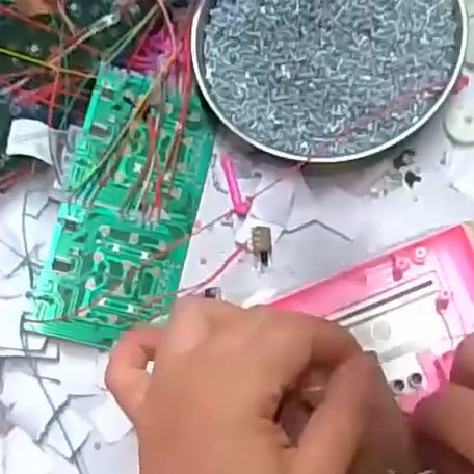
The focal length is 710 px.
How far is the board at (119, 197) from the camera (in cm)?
37.0
